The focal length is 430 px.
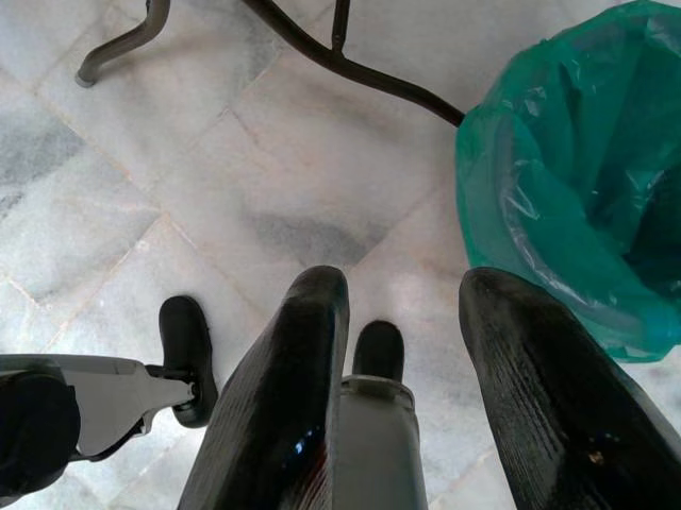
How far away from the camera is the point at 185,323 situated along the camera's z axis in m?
0.63

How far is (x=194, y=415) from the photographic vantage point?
615 millimetres

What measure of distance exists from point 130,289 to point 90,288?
0.219 feet

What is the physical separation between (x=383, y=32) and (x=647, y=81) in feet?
1.30

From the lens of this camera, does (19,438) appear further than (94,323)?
No

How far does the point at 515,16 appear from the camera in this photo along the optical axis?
2.150 ft

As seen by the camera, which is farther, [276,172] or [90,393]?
[276,172]

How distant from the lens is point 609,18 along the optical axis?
37.1 centimetres

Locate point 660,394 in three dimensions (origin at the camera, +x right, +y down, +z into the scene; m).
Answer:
(0.458, 0.209, 0.607)

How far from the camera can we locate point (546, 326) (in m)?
0.07

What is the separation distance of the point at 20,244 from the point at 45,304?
109 millimetres

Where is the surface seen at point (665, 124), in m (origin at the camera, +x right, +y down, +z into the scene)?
(0.327, -0.124, 0.427)

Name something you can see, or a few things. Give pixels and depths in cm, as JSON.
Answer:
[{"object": "green-lined bin", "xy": [585, 180], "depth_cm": 44.0}]

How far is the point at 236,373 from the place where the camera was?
66 millimetres

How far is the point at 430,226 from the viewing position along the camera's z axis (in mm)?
641

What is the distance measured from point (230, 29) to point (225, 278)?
0.41 m

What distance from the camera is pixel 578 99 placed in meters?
0.39

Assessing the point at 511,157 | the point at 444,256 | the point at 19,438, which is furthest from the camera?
the point at 444,256
